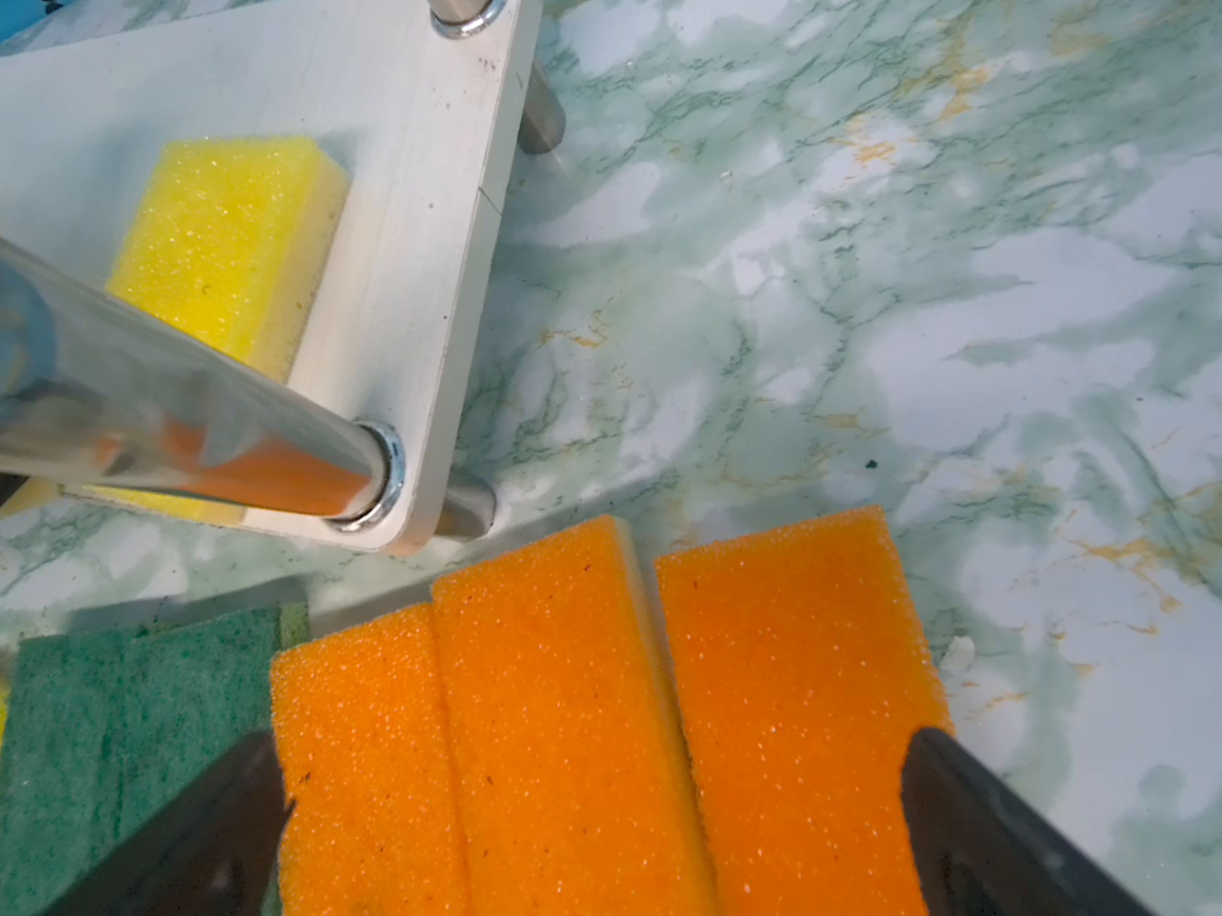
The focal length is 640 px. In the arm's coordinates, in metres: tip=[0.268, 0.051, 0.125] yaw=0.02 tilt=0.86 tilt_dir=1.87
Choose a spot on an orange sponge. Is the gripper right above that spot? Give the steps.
Orange sponge: at (592, 897)
Going straight down, the gripper lands at: (690, 706)
Error right in the image ≈ -0.029 m
Error up in the image ≈ -0.044 m
Image right, in the arm's axes = (cos(yaw), sin(yaw)) = (cos(0.02), sin(0.02)) = (1.000, 0.020)
Image up, in the arm's axes = (-sin(yaw), cos(yaw)) = (-0.020, 1.000)
Move = error right × image right + error up × image up = -0.029 × (1.000, 0.020) + (-0.044) × (-0.020, 1.000) = (-0.028, -0.045) m
New position = tip + move = (0.268, 0.051) + (-0.028, -0.045) = (0.240, 0.006) m
Length of the move = √((-0.028)² + (-0.045)²) = 0.053 m
Lined up (within 0.02 m)? 0.053 ≥ 0.02, so no
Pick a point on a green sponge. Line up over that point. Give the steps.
Green sponge: at (135, 703)
Going straight down, the gripper lands at: (690, 706)
Error right in the image ≈ -0.215 m
Error up in the image ≈ -0.003 m
Image right, in the arm's axes = (cos(yaw), sin(yaw)) = (cos(0.02), sin(0.02)) = (1.000, 0.020)
Image up, in the arm's axes = (-sin(yaw), cos(yaw)) = (-0.020, 1.000)
Move = error right × image right + error up × image up = -0.215 × (1.000, 0.020) + (-0.003) × (-0.020, 1.000) = (-0.215, -0.007) m
New position = tip + move = (0.268, 0.051) + (-0.215, -0.007) = (0.053, 0.044) m
Length of the move = √((-0.215)² + (-0.007)²) = 0.215 m
Lined up to begin with (within 0.02 m)? 0.215 ≥ 0.02, so no
